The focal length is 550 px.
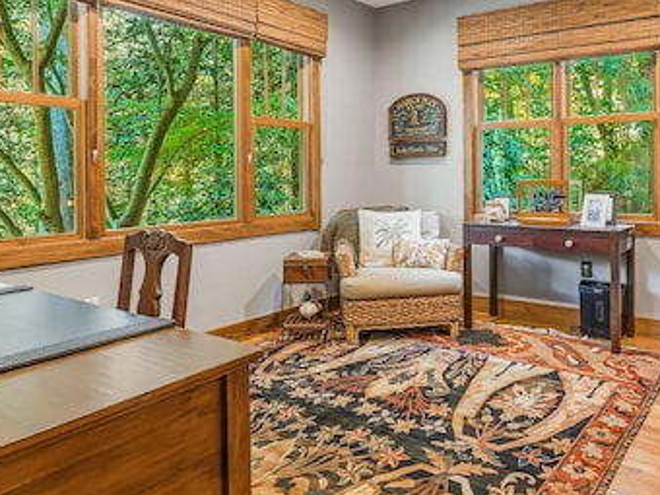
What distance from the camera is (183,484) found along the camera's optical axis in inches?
50.5

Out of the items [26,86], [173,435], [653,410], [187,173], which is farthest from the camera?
[187,173]

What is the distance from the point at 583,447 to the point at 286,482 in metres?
1.20

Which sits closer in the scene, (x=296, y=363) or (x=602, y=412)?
(x=602, y=412)

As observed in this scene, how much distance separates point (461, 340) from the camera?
3725mm

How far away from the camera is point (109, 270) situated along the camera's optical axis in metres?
3.42

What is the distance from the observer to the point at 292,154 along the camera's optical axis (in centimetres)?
447

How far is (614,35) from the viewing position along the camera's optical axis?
3480mm

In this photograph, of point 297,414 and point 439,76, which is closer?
point 297,414

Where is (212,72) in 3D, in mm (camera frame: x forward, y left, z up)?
(3911, 799, 1234)

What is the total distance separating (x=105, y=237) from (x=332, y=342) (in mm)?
1532

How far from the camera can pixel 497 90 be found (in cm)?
426

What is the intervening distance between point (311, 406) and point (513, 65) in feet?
9.64

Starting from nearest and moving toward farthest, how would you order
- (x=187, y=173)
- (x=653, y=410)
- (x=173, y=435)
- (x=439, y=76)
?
(x=173, y=435) < (x=653, y=410) < (x=187, y=173) < (x=439, y=76)

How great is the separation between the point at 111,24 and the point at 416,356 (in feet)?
8.86

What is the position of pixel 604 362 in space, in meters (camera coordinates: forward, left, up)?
(3.18, -1.65, -0.69)

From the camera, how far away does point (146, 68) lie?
3605mm

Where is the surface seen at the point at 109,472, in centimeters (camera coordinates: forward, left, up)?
(116, 39, -41)

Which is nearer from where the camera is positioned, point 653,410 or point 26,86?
point 653,410

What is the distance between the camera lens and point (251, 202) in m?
4.10

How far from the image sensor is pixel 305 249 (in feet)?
14.8

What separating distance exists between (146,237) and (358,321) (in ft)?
6.34

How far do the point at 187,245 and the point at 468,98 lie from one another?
3147 mm
